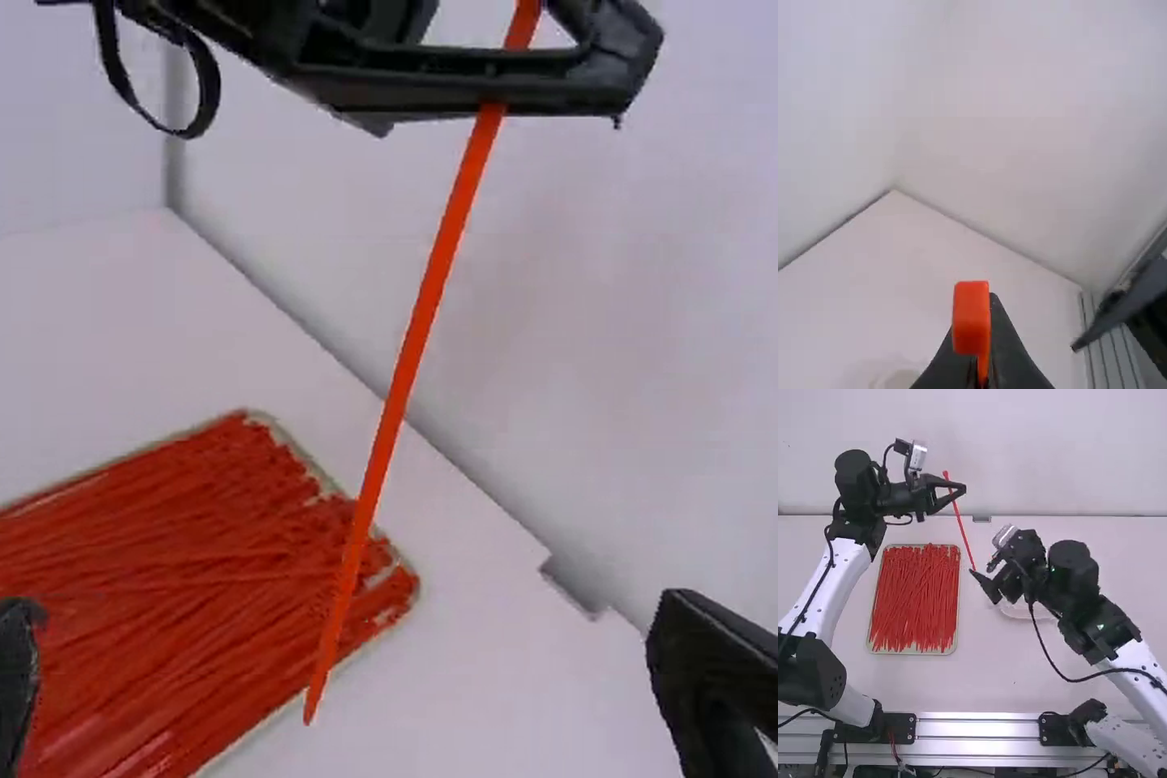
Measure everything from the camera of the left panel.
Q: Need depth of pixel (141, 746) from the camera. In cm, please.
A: 39.0 centimeters
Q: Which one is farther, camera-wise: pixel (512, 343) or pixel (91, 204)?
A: Pixel (91, 204)
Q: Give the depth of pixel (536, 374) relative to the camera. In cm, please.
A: 59.5 centimeters
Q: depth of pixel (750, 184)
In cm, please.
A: 43.4 centimeters
